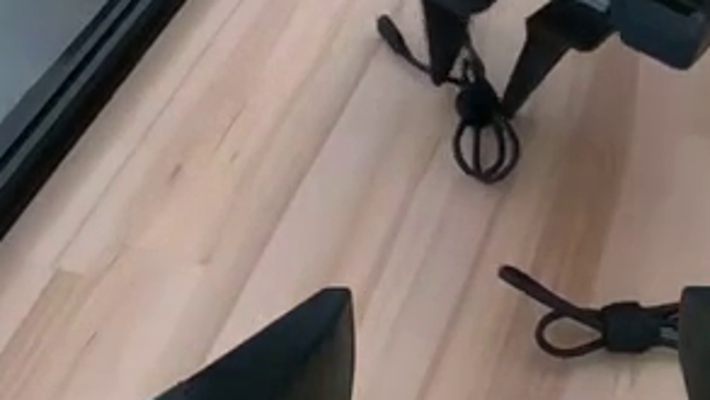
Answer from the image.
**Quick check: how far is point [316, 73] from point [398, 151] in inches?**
2.9 inches

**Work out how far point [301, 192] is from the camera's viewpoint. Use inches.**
14.8 inches

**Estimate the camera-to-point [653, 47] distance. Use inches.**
11.1 inches

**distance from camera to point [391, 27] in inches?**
16.6 inches

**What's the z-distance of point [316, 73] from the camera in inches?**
16.5 inches

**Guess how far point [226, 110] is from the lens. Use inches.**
16.5 inches

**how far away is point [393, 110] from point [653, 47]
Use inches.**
5.7 inches

